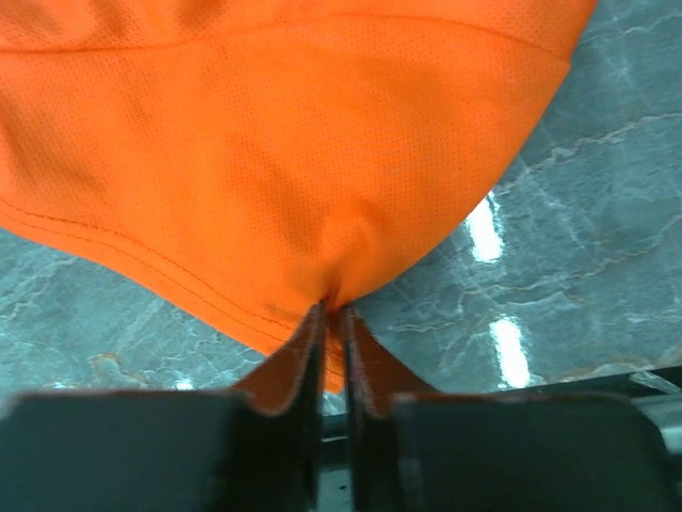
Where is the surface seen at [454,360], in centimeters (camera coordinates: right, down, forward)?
(4.2, 3.7, 15.0)

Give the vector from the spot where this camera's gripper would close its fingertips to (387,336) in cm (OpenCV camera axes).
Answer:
(2.0, 0.8, 0.3)

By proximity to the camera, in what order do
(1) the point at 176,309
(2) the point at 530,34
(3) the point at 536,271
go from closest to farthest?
(2) the point at 530,34 → (3) the point at 536,271 → (1) the point at 176,309

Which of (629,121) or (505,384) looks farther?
(505,384)

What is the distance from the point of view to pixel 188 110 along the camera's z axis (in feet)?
0.46

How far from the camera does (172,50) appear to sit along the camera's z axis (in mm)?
135

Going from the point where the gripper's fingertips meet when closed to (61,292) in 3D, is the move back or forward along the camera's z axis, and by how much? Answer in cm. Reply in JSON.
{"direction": "forward", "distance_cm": 2.4}

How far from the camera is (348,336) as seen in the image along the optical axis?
0.392ft

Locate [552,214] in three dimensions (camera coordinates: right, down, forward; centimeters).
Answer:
(7.0, -1.4, 13.5)

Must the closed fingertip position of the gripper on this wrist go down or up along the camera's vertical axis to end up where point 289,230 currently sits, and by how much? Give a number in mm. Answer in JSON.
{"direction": "up", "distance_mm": 29}

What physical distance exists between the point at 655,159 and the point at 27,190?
210mm

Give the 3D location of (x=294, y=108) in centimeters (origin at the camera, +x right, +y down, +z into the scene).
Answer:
(-1.4, -4.8, 13.4)

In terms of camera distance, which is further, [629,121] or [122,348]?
[122,348]

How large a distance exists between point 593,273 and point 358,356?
88 mm

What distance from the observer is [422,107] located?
12.6cm

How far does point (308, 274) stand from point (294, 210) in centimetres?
2.2

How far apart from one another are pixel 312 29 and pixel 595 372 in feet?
0.48

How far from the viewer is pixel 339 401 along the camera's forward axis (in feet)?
0.52

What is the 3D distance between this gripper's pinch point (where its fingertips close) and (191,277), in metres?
0.06

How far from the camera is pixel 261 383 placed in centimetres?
8.1

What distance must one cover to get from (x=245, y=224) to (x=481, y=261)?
81 millimetres

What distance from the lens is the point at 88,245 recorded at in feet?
0.51

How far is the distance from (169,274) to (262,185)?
52 millimetres

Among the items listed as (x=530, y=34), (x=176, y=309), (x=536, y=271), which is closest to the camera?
(x=530, y=34)

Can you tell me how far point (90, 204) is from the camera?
15.1cm

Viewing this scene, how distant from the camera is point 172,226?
150 millimetres
